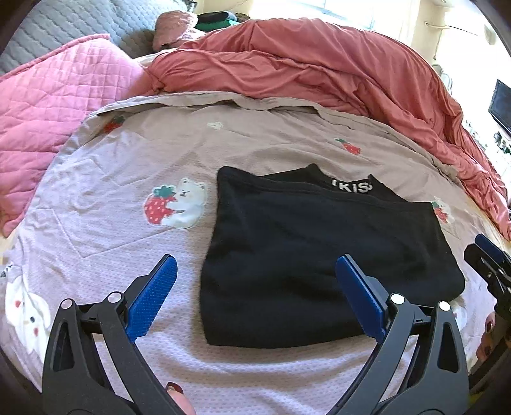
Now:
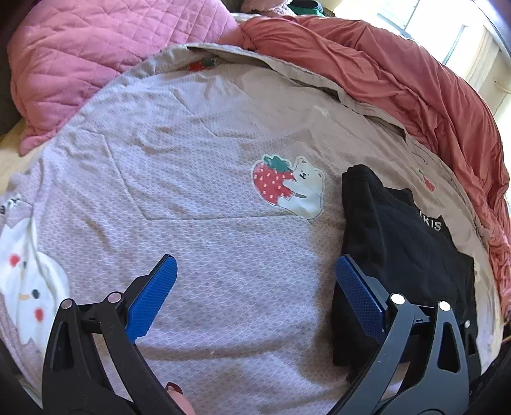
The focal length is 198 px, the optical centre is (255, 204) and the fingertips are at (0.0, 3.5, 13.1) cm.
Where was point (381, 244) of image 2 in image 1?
[243, 233]
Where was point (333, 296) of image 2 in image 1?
[201, 285]
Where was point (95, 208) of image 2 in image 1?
[55, 258]
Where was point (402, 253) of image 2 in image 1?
[279, 234]
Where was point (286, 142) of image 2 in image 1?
[172, 170]
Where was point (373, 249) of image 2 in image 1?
[226, 240]
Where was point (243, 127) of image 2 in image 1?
[139, 171]
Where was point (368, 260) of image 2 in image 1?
[226, 251]
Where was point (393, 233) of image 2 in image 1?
[264, 218]
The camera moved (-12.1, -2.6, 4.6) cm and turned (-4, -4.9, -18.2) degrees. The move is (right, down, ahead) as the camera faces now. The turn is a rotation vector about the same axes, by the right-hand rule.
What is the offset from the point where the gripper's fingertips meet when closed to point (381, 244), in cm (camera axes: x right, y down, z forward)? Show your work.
Match in image 1: (243, 233)
Lens distortion: too large to triangulate
Estimated depth ≈ 15.9 cm
Right of the camera ≈ 12.2 cm
Down from the camera ≈ 3.8 cm
From the fingertips = (right, down, depth) − fingertips = (12.2, 3.8, 15.9) − (0.0, 3.5, 13.1) = (12.2, 0.3, 2.8) cm
Between the fingers? no
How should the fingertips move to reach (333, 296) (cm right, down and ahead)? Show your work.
Match in image 1: (201, 285)
Lens distortion: too large to triangulate
Estimated depth ≈ 14.1 cm
Right of the camera ≈ 6.5 cm
Down from the camera ≈ 7.6 cm
From the fingertips = (right, down, depth) − fingertips = (6.5, 7.6, 14.1) − (0.0, 3.5, 13.1) = (6.5, 4.1, 1.0) cm
Between the fingers? no
